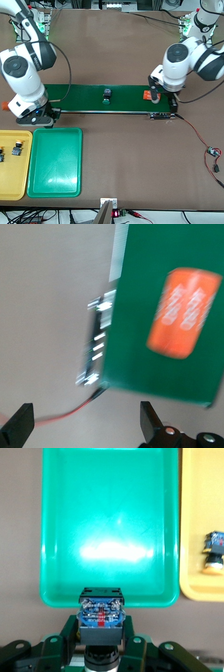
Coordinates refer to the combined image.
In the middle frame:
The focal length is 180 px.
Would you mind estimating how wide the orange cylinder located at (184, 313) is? 5.3 centimeters
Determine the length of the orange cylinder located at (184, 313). 10.3 centimeters
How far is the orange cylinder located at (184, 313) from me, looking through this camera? 20.1 centimeters
